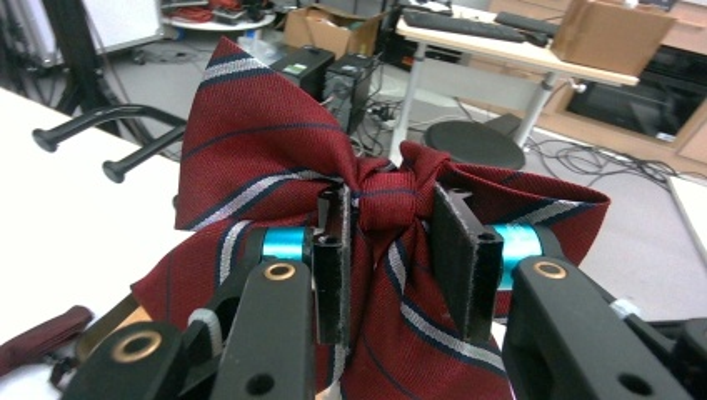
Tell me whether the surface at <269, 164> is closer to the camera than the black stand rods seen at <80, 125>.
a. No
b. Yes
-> b.
